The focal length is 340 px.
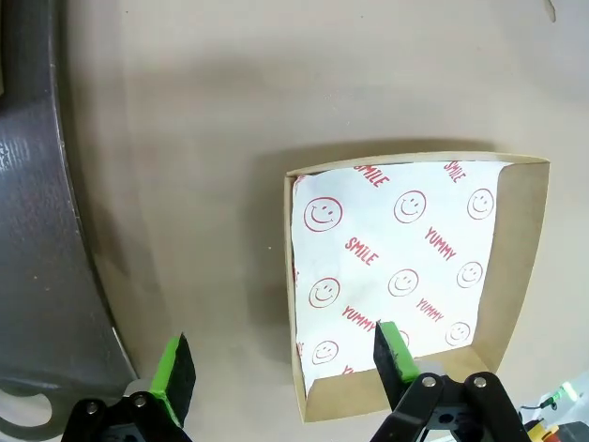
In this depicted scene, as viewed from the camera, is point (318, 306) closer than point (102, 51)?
No

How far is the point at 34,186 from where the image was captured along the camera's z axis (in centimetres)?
13.3

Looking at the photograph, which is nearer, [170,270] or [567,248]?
[170,270]

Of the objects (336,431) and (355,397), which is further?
(336,431)

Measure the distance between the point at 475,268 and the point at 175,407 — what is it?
174 millimetres

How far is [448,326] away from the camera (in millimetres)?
195

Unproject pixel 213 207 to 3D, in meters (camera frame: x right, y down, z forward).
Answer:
(-0.037, -0.006, 0.151)

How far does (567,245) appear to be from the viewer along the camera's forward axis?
7.43 inches

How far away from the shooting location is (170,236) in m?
0.153

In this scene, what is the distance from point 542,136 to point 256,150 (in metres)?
0.164

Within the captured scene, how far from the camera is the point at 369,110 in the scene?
0.144 meters

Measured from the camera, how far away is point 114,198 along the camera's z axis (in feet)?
0.470

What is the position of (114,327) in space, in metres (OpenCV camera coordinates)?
(-0.100, 0.059, 0.165)

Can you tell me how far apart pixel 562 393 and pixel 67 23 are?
825mm

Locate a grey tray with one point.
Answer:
(39, 230)

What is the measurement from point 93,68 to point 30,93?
0.120ft

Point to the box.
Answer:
(407, 267)

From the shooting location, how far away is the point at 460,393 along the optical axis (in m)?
0.087

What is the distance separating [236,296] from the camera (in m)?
0.169
